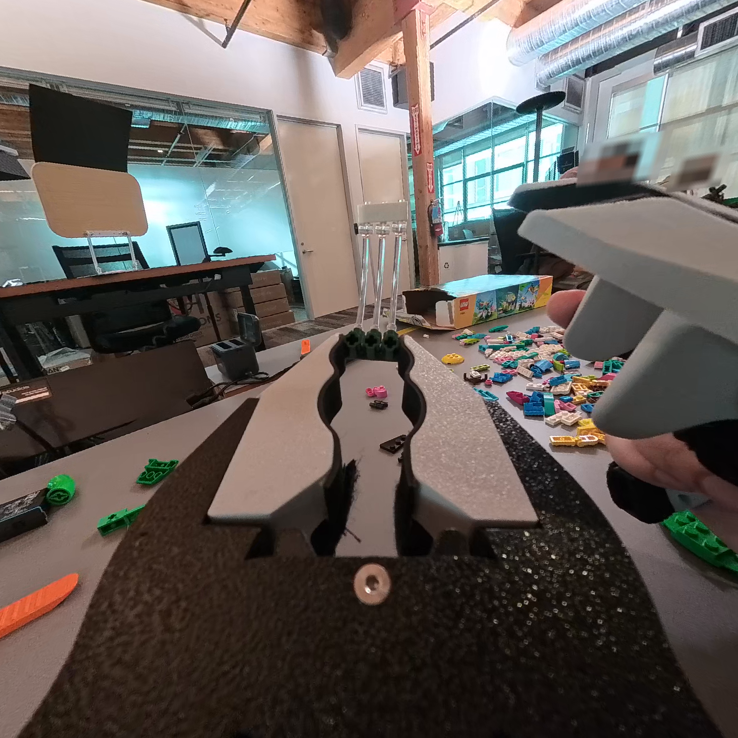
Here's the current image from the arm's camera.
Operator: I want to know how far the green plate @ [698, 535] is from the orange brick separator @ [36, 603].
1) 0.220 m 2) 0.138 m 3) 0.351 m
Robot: 3) 0.351 m
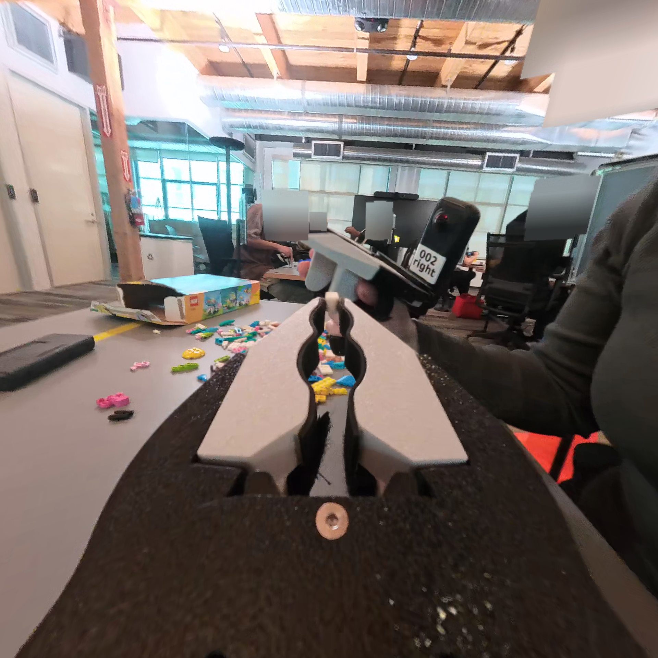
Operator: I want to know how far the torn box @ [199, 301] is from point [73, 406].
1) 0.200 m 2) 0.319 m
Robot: 2) 0.319 m
